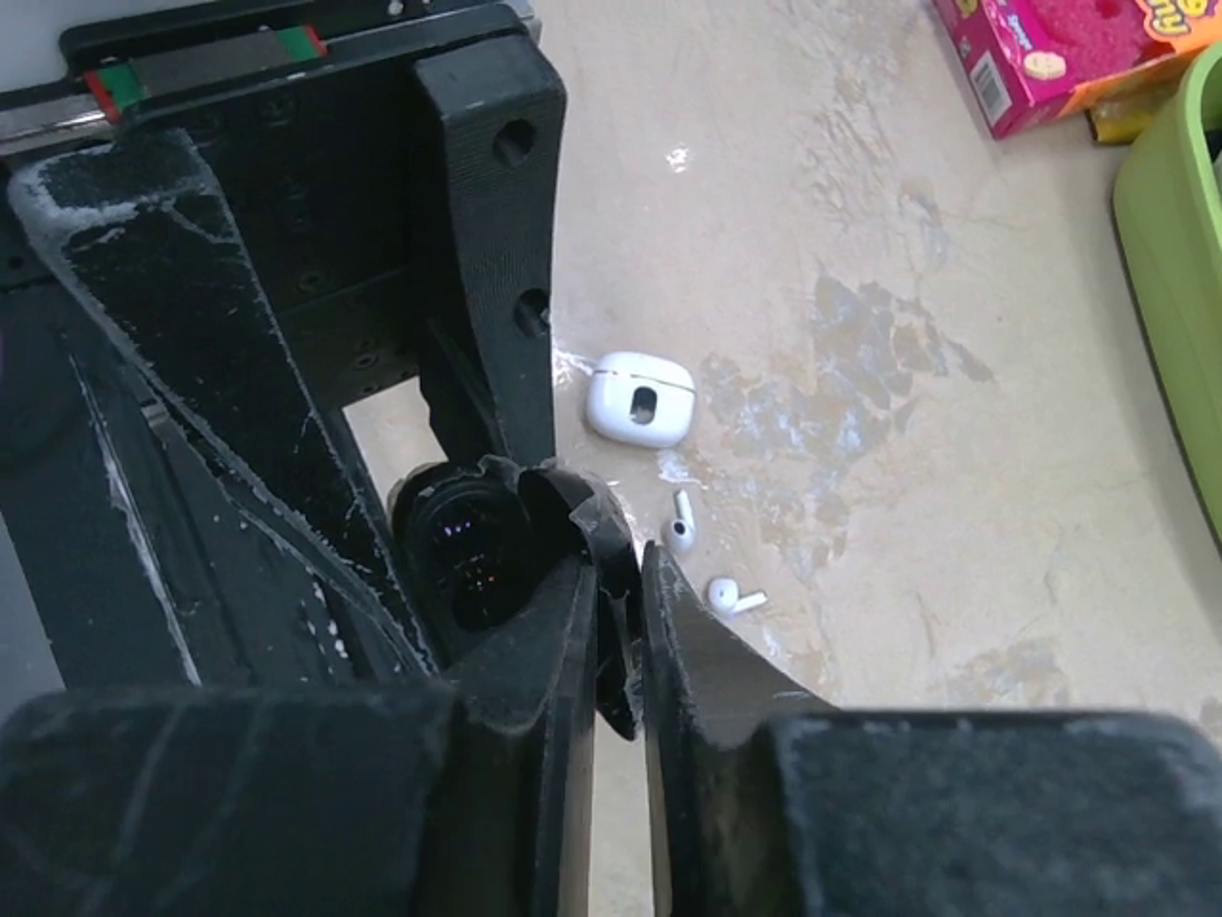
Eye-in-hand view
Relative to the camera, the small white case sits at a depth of 36.8 centimeters.
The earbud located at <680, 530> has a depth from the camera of 37.7 centimeters.
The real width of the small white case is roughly 5.3 centimeters.
